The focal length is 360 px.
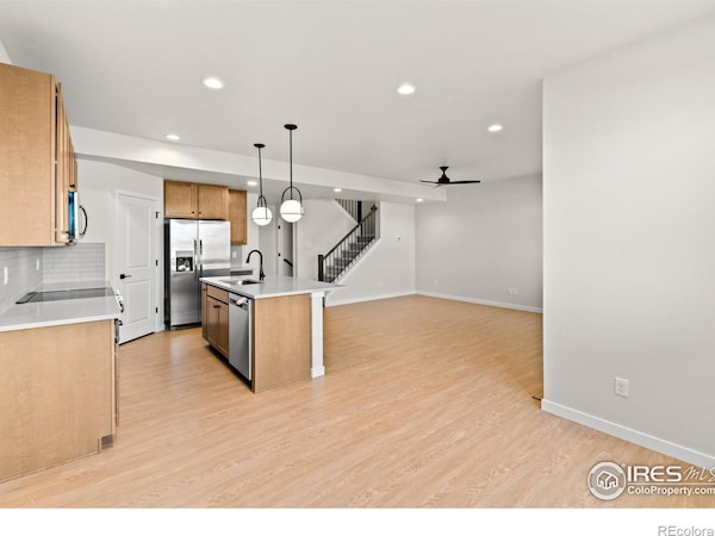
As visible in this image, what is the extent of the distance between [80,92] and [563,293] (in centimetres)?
433

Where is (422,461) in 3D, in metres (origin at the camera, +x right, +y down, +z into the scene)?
(0.40, 1.20, 2.24)

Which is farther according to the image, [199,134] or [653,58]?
[199,134]

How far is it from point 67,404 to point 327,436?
1640 millimetres

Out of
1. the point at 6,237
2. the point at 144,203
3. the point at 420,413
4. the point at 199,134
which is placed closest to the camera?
the point at 6,237

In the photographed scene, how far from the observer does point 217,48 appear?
2.44 m

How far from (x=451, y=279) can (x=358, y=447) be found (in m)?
6.75

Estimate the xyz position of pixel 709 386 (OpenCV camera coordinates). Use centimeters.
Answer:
(207, 70, 216)

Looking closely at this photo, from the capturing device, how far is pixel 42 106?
205cm

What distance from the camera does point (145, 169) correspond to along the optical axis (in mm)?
4844

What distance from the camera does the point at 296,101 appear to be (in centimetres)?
334

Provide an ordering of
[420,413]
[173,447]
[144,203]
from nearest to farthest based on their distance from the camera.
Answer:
1. [173,447]
2. [420,413]
3. [144,203]

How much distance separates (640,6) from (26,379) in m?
4.09

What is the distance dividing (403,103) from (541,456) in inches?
121

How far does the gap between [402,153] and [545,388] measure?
3626 millimetres

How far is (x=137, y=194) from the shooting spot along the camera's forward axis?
5.01 metres

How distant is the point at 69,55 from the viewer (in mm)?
2500

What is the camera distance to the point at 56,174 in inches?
86.7

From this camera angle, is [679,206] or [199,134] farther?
[199,134]

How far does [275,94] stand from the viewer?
318 cm

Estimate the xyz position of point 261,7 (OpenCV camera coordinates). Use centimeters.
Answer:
(-55, -148, 204)

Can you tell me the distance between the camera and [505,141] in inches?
186

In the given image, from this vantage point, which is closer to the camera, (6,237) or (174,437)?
(6,237)
